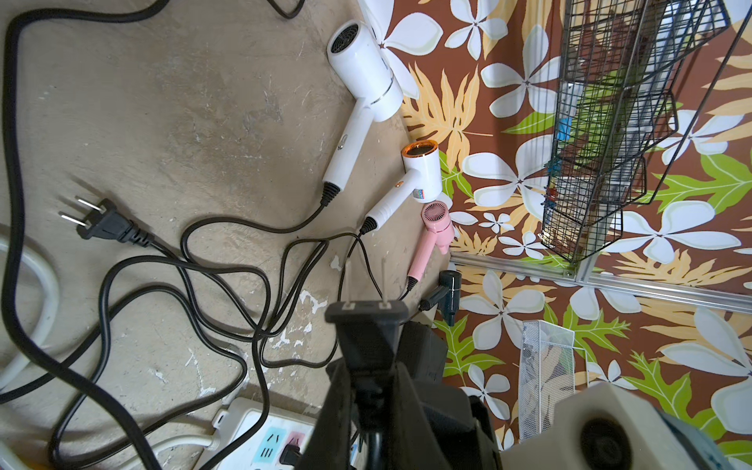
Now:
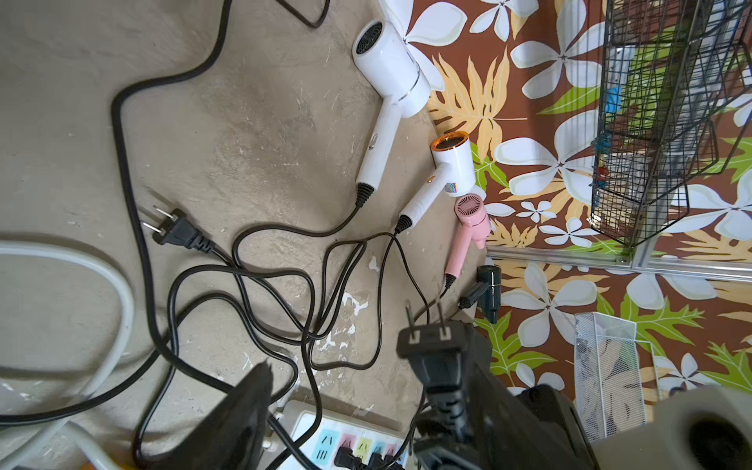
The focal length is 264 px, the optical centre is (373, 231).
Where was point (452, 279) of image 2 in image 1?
[414, 281]
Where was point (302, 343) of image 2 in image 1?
[253, 340]
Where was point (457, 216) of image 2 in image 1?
[423, 221]
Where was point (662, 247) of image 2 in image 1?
[601, 265]
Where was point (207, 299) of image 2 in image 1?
[148, 291]
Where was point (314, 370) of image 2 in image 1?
[264, 368]
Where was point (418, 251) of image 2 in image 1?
[382, 253]
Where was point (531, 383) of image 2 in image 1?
[481, 384]
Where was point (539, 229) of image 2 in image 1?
[499, 240]
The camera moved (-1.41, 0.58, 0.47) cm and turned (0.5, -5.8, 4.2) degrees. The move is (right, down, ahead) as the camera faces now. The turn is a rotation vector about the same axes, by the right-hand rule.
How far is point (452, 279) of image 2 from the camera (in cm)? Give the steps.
Match in image 1: (414, 281)
Lens distortion: small
With the camera's turn undone = (414, 281) rotated by (-0.5, 5.8, -4.2) degrees = (446, 280)
Shift in x = 446 - 452 = -6 px, too small to triangulate
Estimated depth ~ 62.0 cm
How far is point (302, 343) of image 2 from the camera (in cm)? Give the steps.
Match in image 1: (253, 340)
Lens distortion: small
With the camera's turn undone = (253, 340) rotated by (-0.5, 5.8, -4.2) degrees = (291, 346)
Shift in x = 291 - 302 = -11 px
Pixels from centre = 291 - 373 = -82 px
Depth = (focal length * move right - pixels from centre * move ahead) / shift = (264 * (-1.41) - (-82) * 0.47) / (-11) = (-372.24 - (-38.54)) / (-11) = -333.7 / (-11) = 30.3 cm
